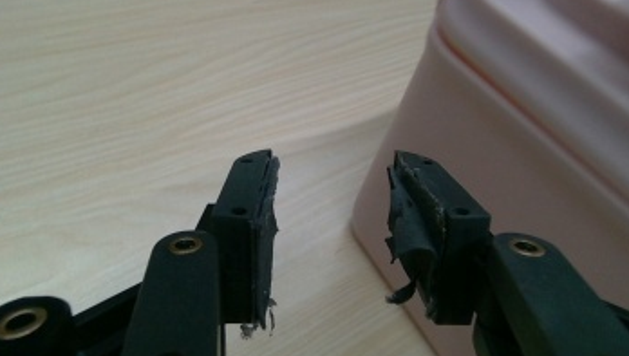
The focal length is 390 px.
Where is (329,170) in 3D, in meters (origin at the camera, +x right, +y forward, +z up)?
(0.010, 0.256, 0.005)

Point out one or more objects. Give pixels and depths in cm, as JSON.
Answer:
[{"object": "box", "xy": [550, 129], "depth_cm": 11.3}]

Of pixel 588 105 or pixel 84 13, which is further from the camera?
pixel 84 13

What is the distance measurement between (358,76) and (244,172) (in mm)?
252

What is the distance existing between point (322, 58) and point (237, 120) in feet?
0.349

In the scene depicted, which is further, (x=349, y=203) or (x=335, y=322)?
(x=349, y=203)

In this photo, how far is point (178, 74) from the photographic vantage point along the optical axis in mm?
283

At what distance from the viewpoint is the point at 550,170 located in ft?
0.386

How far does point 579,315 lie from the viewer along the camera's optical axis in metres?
0.056

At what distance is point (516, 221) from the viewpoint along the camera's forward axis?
13.5cm

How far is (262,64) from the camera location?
0.310 meters

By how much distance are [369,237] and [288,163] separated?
0.238ft

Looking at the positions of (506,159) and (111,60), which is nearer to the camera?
(506,159)

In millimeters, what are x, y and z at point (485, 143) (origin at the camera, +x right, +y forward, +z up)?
(57, 133, 12)

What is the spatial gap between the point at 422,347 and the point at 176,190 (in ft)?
0.511

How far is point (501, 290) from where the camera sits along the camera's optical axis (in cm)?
6.7

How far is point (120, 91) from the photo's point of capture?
26.2 cm

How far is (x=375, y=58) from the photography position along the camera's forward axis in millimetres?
347
